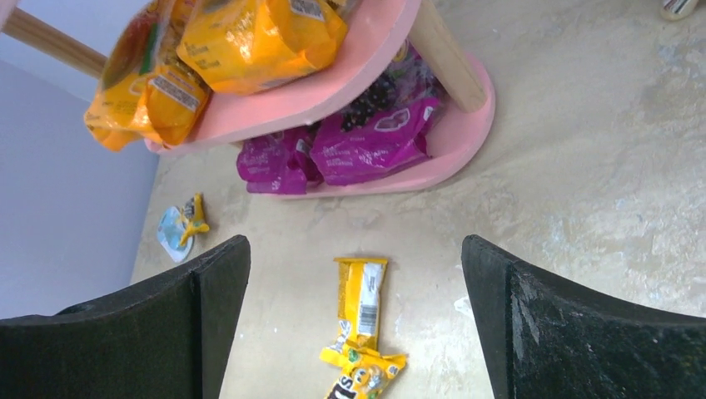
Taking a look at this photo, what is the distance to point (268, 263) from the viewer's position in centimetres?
53.1

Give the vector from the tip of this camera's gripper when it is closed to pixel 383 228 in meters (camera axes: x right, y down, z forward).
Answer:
(0.029, 0.012, 0.279)

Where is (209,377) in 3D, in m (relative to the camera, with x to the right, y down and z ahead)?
(-0.046, 0.052, 0.108)

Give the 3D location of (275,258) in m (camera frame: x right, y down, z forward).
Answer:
(-0.122, 0.077, 0.524)

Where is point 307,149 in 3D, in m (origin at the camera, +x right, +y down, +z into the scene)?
(-0.061, -0.066, 0.421)

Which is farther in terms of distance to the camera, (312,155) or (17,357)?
(312,155)

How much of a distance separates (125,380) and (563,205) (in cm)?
34.1

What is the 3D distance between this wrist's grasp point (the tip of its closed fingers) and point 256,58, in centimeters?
14.3

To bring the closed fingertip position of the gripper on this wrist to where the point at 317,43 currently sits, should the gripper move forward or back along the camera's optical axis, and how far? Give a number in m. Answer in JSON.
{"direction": "forward", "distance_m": 0.076}

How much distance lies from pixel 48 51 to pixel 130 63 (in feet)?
0.338

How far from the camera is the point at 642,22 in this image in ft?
1.076

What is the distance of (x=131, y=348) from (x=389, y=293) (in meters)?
0.342

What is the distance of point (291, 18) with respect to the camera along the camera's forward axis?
0.211 m

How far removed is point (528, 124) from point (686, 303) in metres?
0.197

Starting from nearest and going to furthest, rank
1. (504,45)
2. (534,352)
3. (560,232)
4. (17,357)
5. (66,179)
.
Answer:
(17,357) < (534,352) < (560,232) < (504,45) < (66,179)

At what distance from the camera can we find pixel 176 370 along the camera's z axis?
0.089 metres

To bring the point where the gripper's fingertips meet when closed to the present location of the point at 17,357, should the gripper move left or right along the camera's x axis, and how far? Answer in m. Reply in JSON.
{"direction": "left", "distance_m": 0.046}

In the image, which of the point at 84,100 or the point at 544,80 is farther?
the point at 84,100

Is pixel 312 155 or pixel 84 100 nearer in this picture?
pixel 312 155

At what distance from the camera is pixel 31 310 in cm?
66.7

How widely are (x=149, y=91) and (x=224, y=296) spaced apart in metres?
0.277

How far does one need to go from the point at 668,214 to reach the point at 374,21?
0.872 feet

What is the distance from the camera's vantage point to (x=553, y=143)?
1.126 ft

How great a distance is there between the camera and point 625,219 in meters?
0.290

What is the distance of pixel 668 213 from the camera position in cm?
27.6

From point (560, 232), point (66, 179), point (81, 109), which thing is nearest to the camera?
point (560, 232)

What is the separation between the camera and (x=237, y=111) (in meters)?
0.325
